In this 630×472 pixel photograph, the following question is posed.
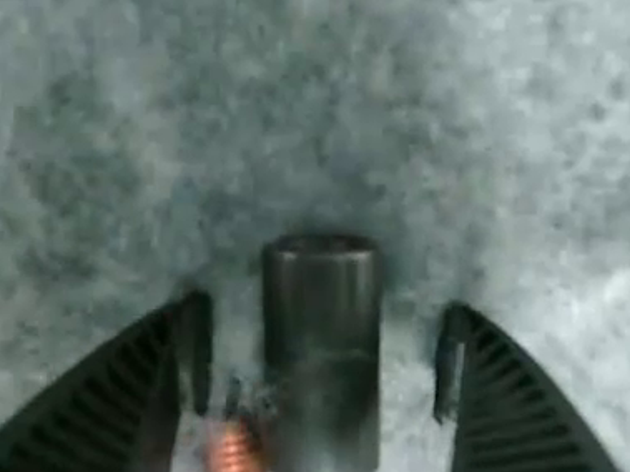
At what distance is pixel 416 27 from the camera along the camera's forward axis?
11.9cm

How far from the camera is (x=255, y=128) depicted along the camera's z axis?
12.0cm

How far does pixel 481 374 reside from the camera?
107mm

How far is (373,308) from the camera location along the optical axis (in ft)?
0.384

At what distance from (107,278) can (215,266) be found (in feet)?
0.058

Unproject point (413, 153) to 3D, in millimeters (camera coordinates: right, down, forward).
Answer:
(16, -13, 122)

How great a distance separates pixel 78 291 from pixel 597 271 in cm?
8.6

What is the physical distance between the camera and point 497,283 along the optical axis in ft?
0.419

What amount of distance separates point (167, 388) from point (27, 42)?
5.8 cm

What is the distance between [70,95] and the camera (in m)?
0.117

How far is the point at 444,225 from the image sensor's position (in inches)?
4.92

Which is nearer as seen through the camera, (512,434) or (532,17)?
(512,434)

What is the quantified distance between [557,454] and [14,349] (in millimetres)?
84

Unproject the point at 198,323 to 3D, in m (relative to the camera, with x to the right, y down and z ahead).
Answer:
(-0.018, 0.014, 0.118)

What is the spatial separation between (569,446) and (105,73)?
8.4 centimetres

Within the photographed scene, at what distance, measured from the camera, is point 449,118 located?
4.79 inches

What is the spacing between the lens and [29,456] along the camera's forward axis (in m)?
0.090

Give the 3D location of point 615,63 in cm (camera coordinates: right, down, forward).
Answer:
(4.8, -2.8, 12.2)

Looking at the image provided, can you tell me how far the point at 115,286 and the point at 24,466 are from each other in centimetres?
3.9

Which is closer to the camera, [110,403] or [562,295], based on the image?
[110,403]
